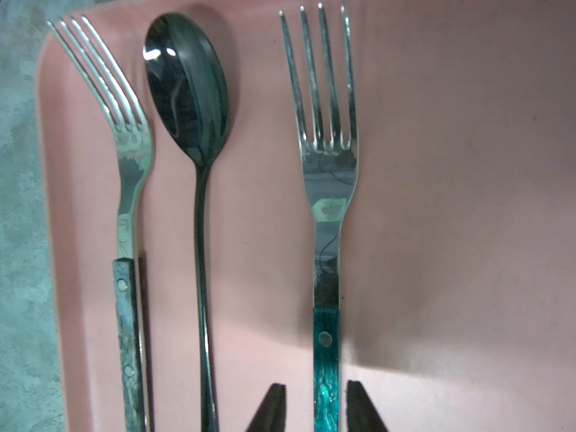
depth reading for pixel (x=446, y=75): 74 mm
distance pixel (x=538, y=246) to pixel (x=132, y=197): 171 mm
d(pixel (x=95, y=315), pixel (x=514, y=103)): 225 mm
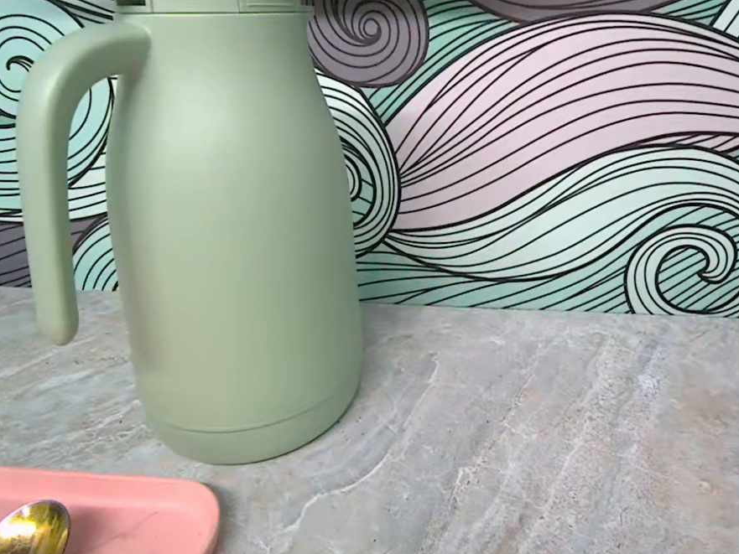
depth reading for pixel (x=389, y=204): 490 mm
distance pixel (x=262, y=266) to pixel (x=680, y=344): 293 mm
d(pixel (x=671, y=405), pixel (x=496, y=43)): 274 mm
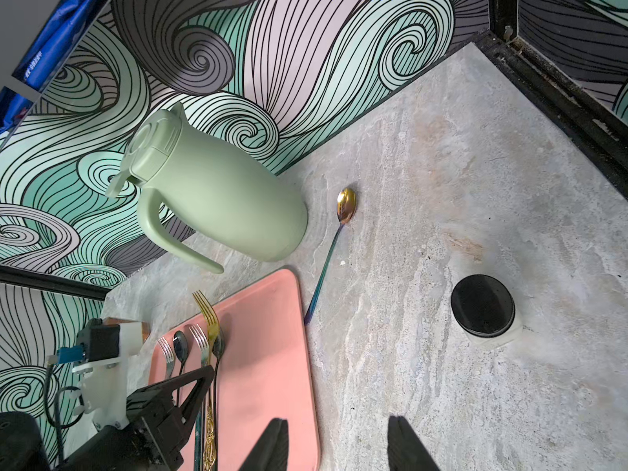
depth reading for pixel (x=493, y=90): 330 mm
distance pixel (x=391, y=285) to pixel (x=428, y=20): 379 mm
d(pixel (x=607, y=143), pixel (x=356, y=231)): 296 mm
